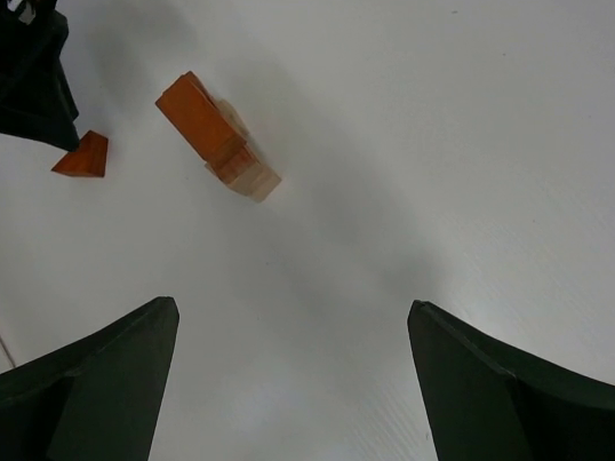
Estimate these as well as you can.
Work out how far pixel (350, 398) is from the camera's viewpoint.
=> 38.9 cm
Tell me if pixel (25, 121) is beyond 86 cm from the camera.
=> No
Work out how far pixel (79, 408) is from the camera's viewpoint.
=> 8.2 cm
